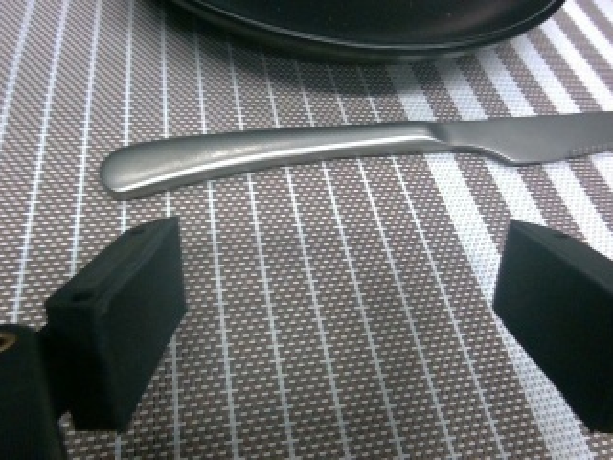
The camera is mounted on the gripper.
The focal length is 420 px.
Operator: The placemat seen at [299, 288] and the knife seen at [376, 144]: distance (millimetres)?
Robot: I get 62 millimetres.
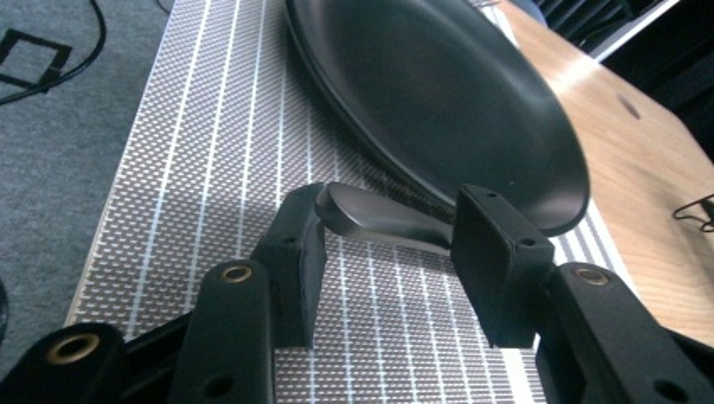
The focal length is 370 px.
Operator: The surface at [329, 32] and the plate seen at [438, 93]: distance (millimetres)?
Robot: I get 78 millimetres.
